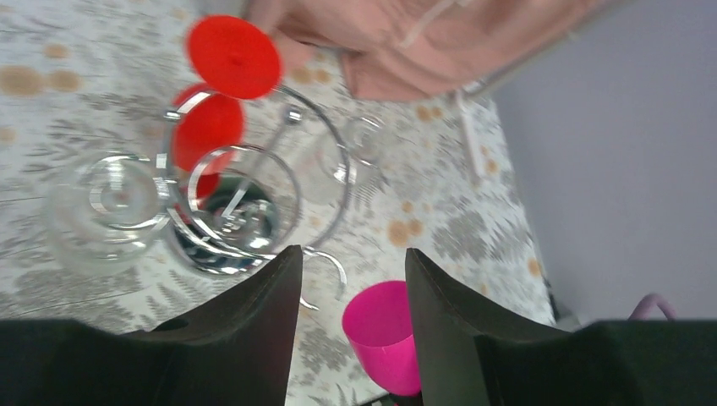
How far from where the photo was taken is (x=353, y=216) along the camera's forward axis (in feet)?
1.930

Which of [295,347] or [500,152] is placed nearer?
[295,347]

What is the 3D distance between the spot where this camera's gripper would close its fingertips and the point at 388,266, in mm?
459

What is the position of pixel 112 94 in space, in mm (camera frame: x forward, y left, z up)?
(452, 313, 141)

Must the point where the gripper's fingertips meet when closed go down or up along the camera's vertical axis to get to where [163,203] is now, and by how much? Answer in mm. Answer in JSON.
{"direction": "up", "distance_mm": 21}

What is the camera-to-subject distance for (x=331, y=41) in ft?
1.937

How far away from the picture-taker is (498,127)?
85.7 centimetres

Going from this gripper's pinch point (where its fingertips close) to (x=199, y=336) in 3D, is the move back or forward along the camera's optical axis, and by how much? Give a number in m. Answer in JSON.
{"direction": "back", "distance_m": 0.087}

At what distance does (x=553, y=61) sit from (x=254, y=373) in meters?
0.954

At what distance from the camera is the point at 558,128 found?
82.7 centimetres

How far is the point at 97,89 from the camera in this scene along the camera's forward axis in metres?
0.446

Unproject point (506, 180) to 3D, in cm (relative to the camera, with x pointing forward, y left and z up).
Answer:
(82.0, -32.9, 5.9)

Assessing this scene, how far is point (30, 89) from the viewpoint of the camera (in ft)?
1.348

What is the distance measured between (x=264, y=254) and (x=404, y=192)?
281mm

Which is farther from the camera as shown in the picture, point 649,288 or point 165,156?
point 649,288

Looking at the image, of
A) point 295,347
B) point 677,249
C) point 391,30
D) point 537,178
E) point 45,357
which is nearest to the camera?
point 45,357

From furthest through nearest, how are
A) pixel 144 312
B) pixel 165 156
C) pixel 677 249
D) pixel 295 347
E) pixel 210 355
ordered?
1. pixel 677 249
2. pixel 295 347
3. pixel 144 312
4. pixel 165 156
5. pixel 210 355

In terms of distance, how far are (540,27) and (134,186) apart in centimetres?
57.4

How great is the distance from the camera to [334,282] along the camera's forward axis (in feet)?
1.778

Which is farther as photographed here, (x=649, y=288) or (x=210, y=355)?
(x=649, y=288)

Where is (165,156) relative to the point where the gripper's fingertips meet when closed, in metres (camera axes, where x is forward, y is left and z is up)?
(0.080, 0.122, 0.050)

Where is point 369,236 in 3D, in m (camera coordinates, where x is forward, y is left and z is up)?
(0.594, -0.014, -0.048)

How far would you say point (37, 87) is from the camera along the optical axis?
16.31 inches

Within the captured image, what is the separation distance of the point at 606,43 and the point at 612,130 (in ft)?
0.583

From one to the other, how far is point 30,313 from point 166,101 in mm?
286

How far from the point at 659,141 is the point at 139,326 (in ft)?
2.917

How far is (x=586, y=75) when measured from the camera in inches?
30.27
